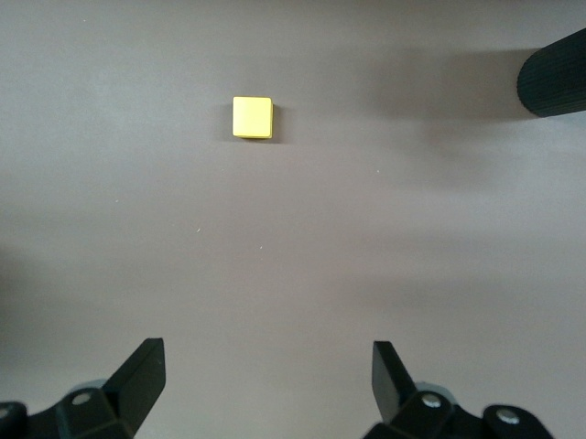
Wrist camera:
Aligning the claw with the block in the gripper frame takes 0.041 meters to the left and 0.166 meters up.
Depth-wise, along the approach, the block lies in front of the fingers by 0.320 meters.
